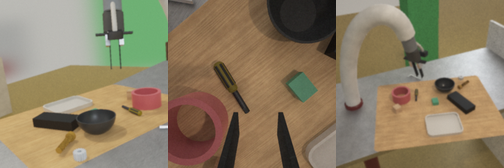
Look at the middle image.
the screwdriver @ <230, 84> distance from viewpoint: 0.22 m
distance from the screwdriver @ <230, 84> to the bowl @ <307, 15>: 0.16 m
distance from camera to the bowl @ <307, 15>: 0.22 m
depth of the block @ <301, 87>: 0.22 m
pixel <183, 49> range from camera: 0.23 m
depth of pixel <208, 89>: 0.23 m
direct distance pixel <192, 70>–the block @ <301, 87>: 0.18 m
